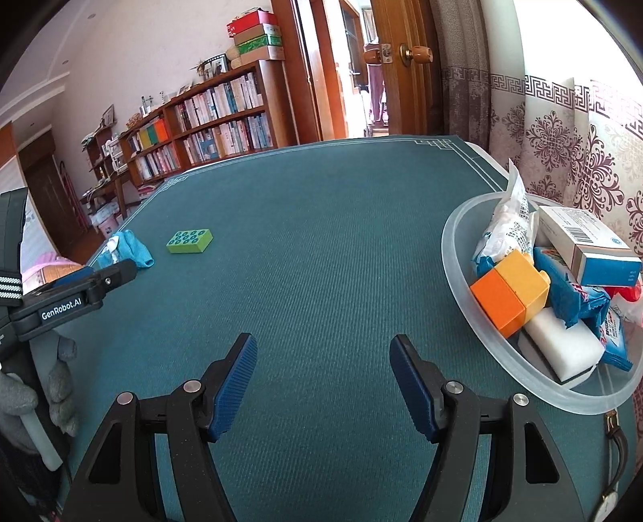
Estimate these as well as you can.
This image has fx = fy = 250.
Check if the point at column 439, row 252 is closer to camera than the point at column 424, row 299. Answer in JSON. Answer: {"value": false}
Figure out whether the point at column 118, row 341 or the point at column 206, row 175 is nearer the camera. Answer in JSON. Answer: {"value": "point at column 118, row 341"}
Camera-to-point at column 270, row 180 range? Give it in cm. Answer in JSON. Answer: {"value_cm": 39.0}
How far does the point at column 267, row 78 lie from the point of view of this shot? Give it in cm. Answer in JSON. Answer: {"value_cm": 98.6}
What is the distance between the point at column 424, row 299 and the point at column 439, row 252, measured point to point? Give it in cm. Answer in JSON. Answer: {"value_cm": 5.7}
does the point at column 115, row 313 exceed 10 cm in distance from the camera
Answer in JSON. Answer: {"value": true}
